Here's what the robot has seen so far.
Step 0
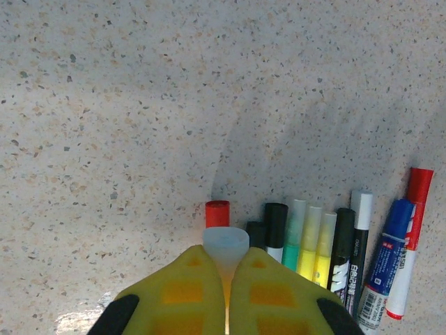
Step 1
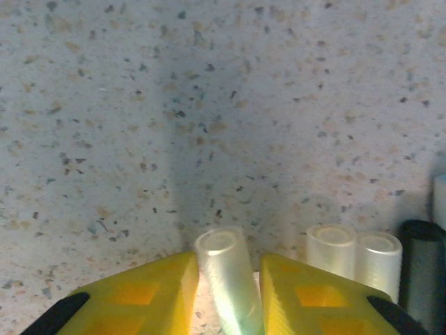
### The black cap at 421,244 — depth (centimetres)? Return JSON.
{"value_cm": 8.9}

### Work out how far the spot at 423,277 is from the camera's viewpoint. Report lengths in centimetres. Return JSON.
{"value_cm": 9.0}

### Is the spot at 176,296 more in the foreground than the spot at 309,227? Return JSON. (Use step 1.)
{"value": true}

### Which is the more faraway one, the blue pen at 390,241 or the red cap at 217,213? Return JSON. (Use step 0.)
{"value": "blue pen"}

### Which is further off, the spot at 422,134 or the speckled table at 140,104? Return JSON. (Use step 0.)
{"value": "spot at 422,134"}

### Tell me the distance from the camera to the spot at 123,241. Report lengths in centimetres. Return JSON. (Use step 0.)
{"value_cm": 17.6}

